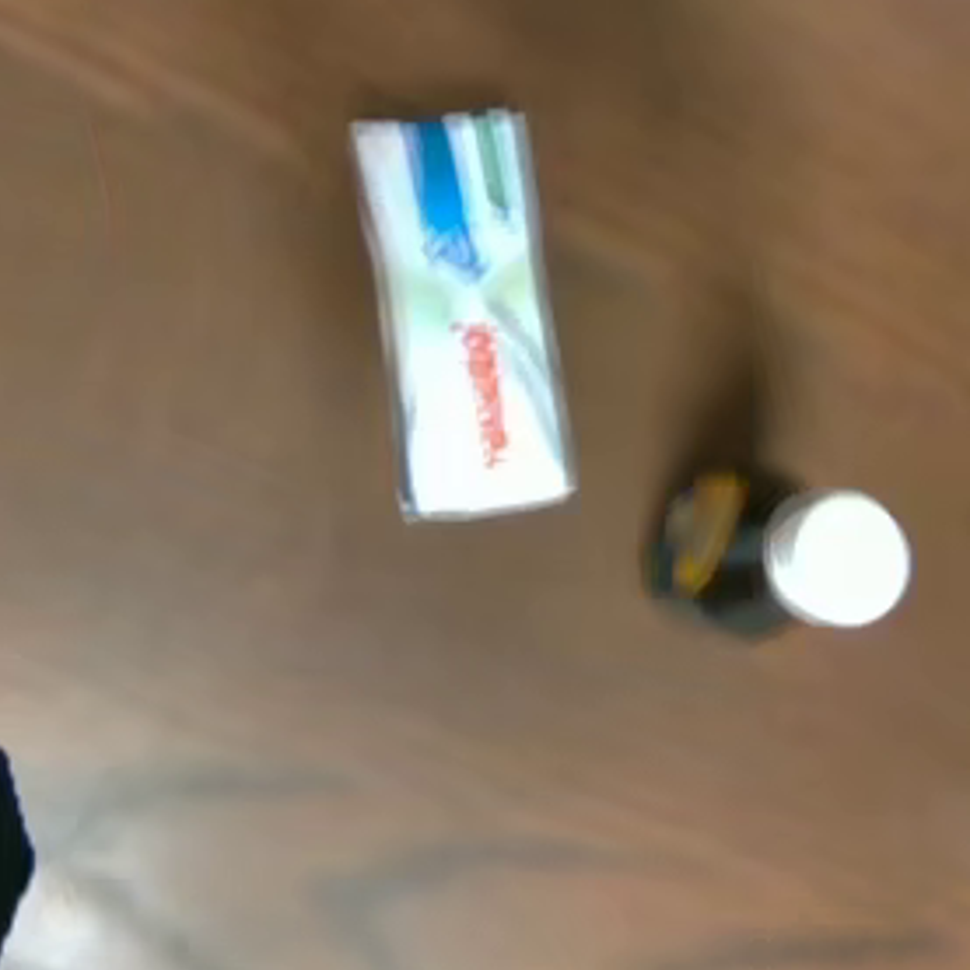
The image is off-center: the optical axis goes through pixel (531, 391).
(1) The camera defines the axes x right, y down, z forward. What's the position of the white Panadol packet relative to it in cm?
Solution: (-2.7, -5.3, 35.3)
